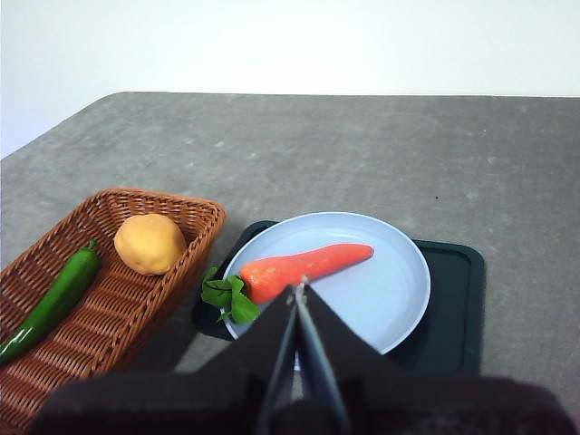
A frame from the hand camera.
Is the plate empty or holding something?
holding something

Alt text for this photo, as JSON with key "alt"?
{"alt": "A gripper above a grey table with a tray of tableware and a container of produce"}

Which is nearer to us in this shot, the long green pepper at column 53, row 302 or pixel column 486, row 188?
The long green pepper at column 53, row 302

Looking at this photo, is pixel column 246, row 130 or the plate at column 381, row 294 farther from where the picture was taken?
Pixel column 246, row 130

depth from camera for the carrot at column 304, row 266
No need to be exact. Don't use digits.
Four hundred millimetres

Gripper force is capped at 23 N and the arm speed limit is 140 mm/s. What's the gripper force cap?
The gripper force is capped at 23 N.

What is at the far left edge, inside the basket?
a long green pepper

